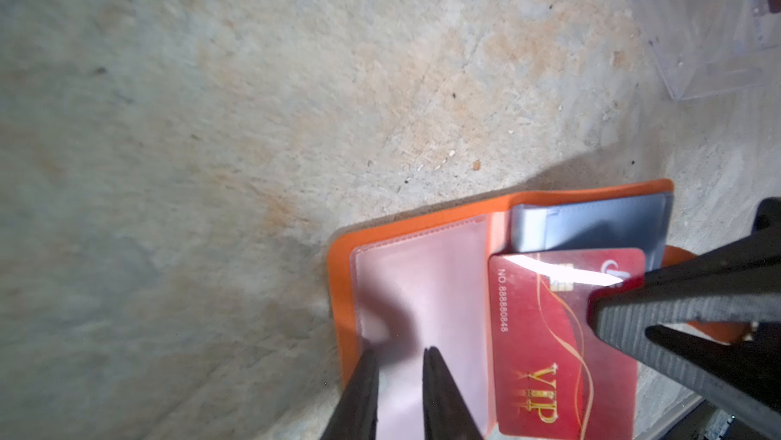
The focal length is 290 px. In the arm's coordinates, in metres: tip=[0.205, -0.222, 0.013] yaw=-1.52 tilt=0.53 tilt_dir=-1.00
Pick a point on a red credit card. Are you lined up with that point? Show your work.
Red credit card: pixel (565, 379)
Spot straight below the gripper: (388, 353)
Gap right in the image ~ 0.071 m
Gap up in the image ~ -0.025 m
Image right, in the arm's axes = (cos(yaw), sin(yaw)) = (cos(-1.52), sin(-1.52)) = (0.051, -0.999)
Image up, in the arm's axes = (-sin(yaw), cos(yaw)) = (0.999, 0.051)
Move = gap right * image right + gap up * image up = 0.071 * (0.051, -0.999) + (-0.025) * (0.999, 0.051) = (-0.021, -0.072) m
Goal = tip + move = (0.205, -0.222) + (-0.021, -0.072) = (0.184, -0.294) m
Length of the move = sqrt((-0.021)**2 + (-0.072)**2) = 0.075 m
Lined up (within 0.02 m)? 0.075 >= 0.02, so no
